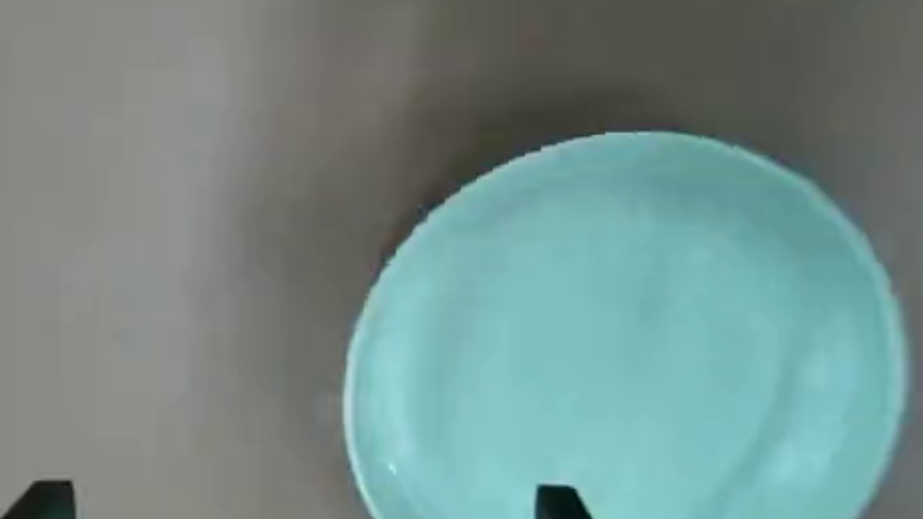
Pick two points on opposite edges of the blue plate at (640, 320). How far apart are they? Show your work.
True size ≈ 20.0 cm
Edges: (345, 408), (903, 350)
Size in pixels = sqrt((903 - 345)^2 + (408 - 350)^2) = 561 px
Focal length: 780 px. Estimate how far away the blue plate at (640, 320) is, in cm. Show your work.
Distance from the camera = focal length * true size / size in pixels = 780 * 20.0 / 561 = 27.8 cm
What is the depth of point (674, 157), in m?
0.275
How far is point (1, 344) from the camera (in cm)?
31.5
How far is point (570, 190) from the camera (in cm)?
28.8
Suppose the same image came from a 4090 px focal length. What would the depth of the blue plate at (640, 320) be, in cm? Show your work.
Distance from the camera = focal length * true size / size in pixels = 4090 * 20.0 / 561 = 145.8 cm
